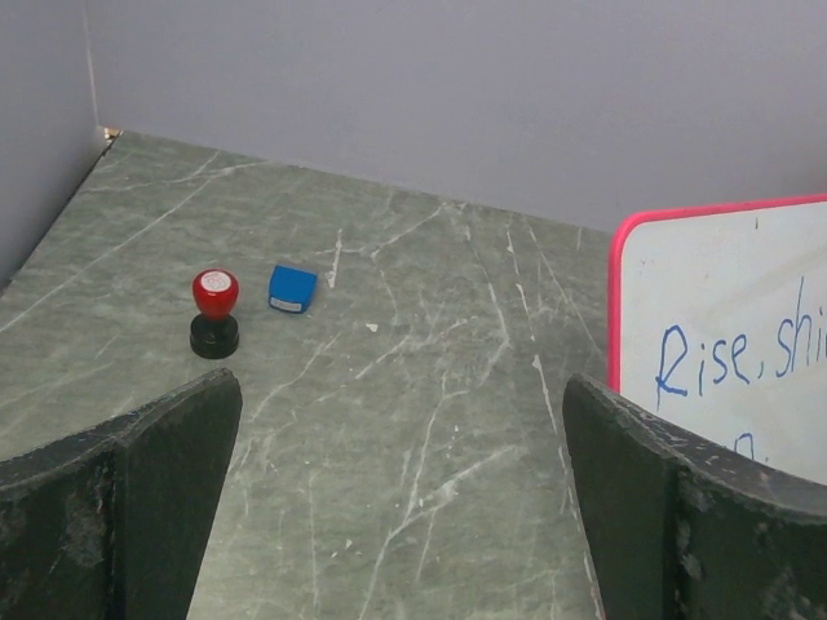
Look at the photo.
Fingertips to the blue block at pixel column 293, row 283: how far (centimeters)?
42.0
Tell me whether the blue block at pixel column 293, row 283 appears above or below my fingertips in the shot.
above
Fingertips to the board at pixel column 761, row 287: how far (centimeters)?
34.0
